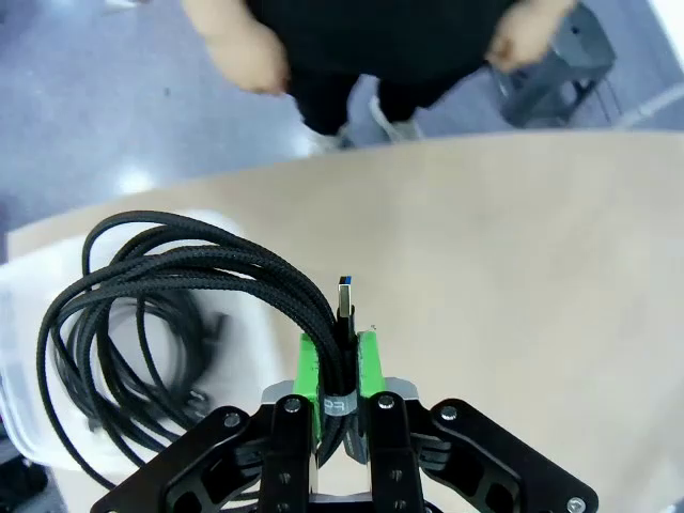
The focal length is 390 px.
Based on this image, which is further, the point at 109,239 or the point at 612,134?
the point at 612,134

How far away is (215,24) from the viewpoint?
1.156ft

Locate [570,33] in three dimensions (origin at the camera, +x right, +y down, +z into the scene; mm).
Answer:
(693, -693, 873)

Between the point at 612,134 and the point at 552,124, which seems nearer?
the point at 612,134

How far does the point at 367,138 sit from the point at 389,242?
37.08 inches

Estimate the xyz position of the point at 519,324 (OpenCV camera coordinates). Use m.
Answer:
(0.199, 0.068, 0.394)

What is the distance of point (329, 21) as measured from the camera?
36.0 cm

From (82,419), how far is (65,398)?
3.7 centimetres

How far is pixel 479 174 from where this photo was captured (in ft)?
1.319

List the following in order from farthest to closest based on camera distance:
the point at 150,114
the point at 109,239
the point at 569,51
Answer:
the point at 150,114 > the point at 569,51 > the point at 109,239

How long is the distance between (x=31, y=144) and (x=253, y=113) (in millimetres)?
1157

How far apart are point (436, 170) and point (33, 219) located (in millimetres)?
1765

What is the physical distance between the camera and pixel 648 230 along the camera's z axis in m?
0.395

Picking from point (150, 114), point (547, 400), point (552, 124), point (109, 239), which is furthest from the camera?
point (150, 114)

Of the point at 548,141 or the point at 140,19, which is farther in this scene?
the point at 140,19

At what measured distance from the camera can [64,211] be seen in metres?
1.344

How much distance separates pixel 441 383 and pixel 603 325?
0.217 m

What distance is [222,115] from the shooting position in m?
1.337

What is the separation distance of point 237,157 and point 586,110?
1.411 meters

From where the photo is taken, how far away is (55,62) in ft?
4.528

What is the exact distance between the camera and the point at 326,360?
0.140 meters

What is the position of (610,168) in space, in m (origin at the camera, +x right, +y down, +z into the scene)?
(0.345, -0.121, 0.399)

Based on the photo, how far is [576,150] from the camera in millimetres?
401
